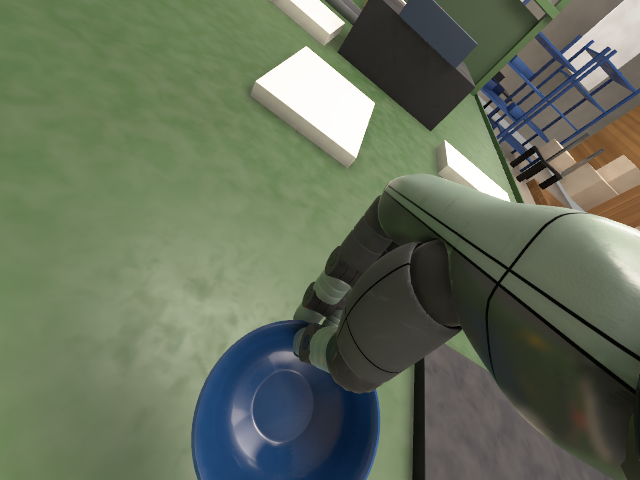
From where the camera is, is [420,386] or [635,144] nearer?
[420,386]

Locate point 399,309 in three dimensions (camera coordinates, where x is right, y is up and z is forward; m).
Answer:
(0.025, -0.022, 0.091)

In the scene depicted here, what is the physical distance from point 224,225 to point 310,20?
1.080 metres

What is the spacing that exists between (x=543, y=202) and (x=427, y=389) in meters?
6.481

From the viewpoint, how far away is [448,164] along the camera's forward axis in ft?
3.526

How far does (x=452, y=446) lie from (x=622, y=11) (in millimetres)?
9862

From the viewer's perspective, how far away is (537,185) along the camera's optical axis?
19.002 ft

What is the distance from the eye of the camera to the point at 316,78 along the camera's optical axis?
34.00 inches

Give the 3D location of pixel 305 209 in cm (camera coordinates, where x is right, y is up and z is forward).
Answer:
(-3.0, 6.2, 58.5)

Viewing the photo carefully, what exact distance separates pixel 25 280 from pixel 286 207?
1.215 feet

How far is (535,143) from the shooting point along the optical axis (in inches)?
398.42

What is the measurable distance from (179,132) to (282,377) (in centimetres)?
47.7

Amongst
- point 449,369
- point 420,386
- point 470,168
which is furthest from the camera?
point 470,168

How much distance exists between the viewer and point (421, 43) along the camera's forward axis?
3.729 ft

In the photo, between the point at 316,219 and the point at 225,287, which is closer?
the point at 225,287

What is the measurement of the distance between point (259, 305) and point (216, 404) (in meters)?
0.241

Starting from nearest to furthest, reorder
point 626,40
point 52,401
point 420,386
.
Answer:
point 52,401
point 420,386
point 626,40

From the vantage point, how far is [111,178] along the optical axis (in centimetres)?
40.1

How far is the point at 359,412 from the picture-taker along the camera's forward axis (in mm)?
191

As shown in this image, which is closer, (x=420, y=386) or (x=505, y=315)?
(x=505, y=315)

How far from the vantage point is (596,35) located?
6.419 meters

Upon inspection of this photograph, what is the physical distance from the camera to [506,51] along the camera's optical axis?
2.493 metres

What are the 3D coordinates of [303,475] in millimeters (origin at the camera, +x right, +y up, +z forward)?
(-11, -152, 184)
